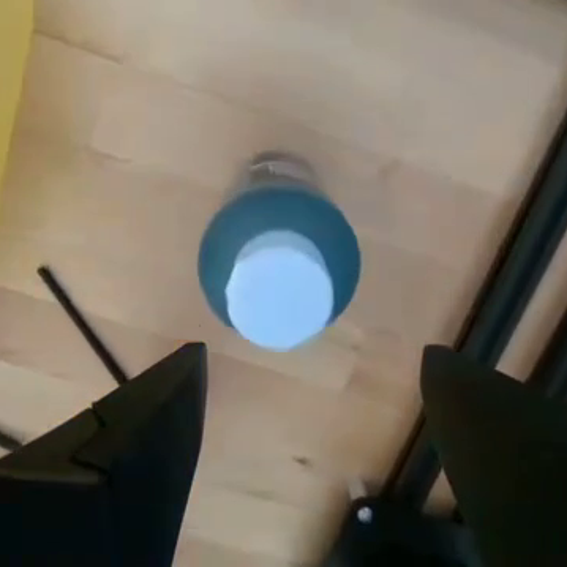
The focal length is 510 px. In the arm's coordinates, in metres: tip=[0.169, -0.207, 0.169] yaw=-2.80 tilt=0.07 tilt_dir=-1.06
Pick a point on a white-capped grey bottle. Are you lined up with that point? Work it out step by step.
White-capped grey bottle: pixel (278, 283)
Spot straight below the gripper: (315, 327)
Gap right in the image ≈ -0.010 m
Gap up in the image ≈ 0.012 m
Image right, in the arm's axes = (cos(yaw), sin(yaw)) = (cos(-2.80), sin(-2.80)) = (-0.942, -0.335)
Image up, in the arm's axes = (-sin(yaw), cos(yaw)) = (0.335, -0.942)
Move = gap right × image right + gap up × image up = -0.010 × (-0.942, -0.335) + 0.012 × (0.335, -0.942) = (0.013, -0.008) m
Target = tip + move = (0.169, -0.207) + (0.013, -0.008) = (0.182, -0.215) m
Length of the move = √(0.013² + (-0.008)²) = 0.015 m
Lined up (within 0.02 m)? 0.015 < 0.02, so yes
